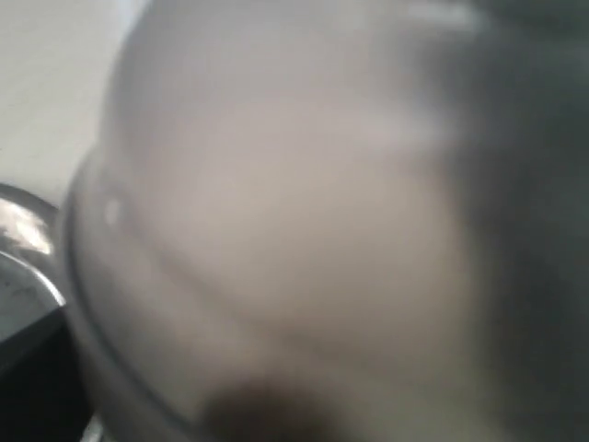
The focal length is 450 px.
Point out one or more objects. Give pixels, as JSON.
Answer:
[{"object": "blurred bottle", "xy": [276, 212]}, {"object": "dish", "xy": [18, 230]}]

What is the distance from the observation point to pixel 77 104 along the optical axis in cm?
38.1

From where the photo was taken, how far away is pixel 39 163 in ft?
1.019
